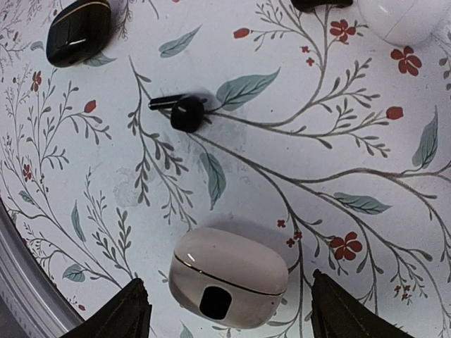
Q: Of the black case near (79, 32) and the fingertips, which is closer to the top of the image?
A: The black case near (79, 32).
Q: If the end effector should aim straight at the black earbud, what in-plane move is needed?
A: 0.7 inches left, 2.6 inches up.
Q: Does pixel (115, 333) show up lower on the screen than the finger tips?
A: Yes.
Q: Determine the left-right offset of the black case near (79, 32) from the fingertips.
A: 3.5 inches left.
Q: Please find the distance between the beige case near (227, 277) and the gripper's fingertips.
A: Roughly 0.4 inches.
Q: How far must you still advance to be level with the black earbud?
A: Roughly 1.7 inches.
